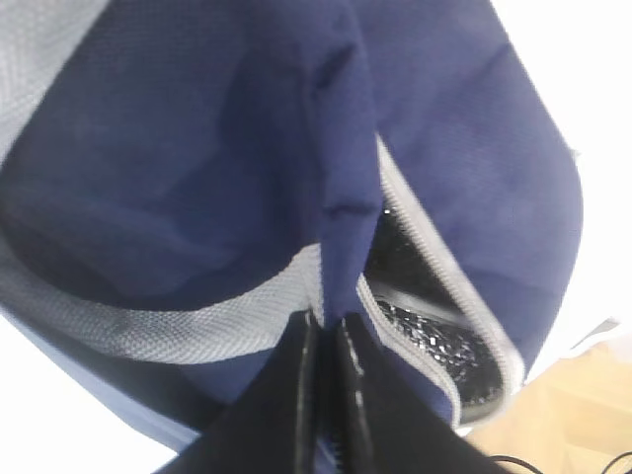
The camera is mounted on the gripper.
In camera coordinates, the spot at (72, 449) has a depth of 26 cm.
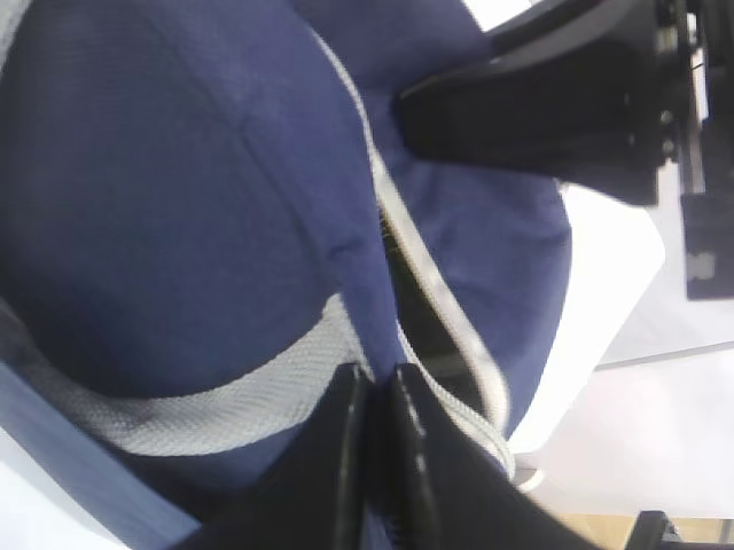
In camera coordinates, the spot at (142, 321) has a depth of 14 cm.
